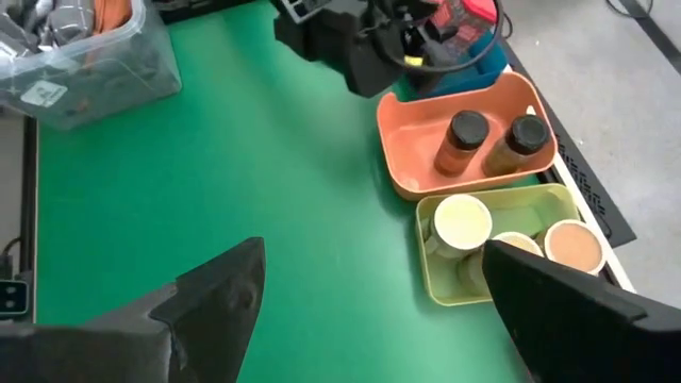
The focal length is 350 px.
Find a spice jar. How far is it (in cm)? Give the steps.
Position in the image: (466, 133)
Endpoints: (444, 135), (476, 151)
Span in pixels = √((476 - 444)² + (151 - 135)²) = 36 px
Actual span ≈ 4.1 cm
Distance = focal length · actual span / span in pixels = 350 · 4.1 / 36 = 39.9 cm
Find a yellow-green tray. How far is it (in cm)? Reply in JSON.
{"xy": [528, 207], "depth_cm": 45.9}
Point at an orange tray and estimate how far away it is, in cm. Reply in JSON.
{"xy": [412, 121], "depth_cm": 50.9}
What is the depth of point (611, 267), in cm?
42.3
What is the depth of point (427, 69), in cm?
34.9
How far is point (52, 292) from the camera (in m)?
0.470
